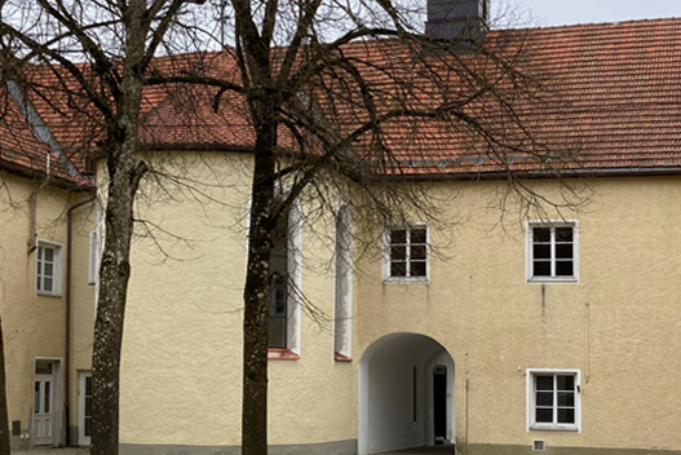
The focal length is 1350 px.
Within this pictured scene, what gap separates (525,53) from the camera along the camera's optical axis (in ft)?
46.6

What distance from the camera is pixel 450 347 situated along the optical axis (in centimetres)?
2648

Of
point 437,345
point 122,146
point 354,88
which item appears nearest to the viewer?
point 122,146

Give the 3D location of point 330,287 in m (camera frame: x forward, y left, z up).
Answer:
(26.11, 0.20, -1.16)

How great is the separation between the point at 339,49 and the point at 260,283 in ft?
9.21

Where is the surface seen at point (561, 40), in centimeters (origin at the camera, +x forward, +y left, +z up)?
(2859, -473, 399)

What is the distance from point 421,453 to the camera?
2820cm

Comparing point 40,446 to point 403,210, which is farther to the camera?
point 40,446

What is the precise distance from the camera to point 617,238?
2562 centimetres

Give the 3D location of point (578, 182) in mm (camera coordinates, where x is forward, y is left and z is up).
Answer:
(25343, -4488, 842)

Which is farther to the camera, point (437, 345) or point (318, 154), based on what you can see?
point (437, 345)

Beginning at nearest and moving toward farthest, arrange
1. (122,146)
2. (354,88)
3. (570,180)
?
(122,146) → (354,88) → (570,180)

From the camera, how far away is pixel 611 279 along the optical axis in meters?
25.6

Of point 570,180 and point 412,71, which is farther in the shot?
point 570,180

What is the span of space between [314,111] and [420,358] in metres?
16.9

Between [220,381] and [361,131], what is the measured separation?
11.4m

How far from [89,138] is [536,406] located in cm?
1385

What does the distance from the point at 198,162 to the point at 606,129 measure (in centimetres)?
797

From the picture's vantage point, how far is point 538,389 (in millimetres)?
26077

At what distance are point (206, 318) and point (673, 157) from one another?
30.3 feet

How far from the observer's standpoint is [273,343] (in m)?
25.8

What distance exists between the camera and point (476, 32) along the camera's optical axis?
13554 mm

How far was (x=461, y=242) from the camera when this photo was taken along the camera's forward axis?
26.4 m
